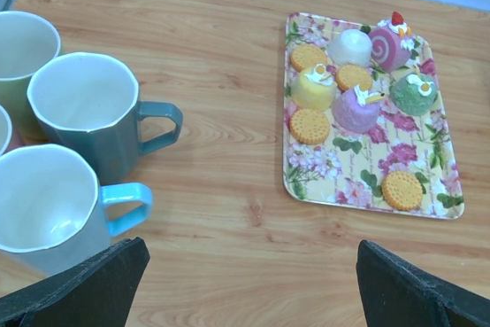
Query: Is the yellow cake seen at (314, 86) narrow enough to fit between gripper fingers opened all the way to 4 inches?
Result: Yes.
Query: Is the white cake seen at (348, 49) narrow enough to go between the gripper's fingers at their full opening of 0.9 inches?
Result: No.
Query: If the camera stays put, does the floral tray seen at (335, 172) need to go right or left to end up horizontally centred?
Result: Left.
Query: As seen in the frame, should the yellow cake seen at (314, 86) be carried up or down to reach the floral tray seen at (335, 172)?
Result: Down.
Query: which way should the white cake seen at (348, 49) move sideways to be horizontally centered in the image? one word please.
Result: Left.
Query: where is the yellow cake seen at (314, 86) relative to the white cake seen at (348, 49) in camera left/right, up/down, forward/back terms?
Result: Left 2.1 inches / down 2.5 inches / back 1.8 inches.
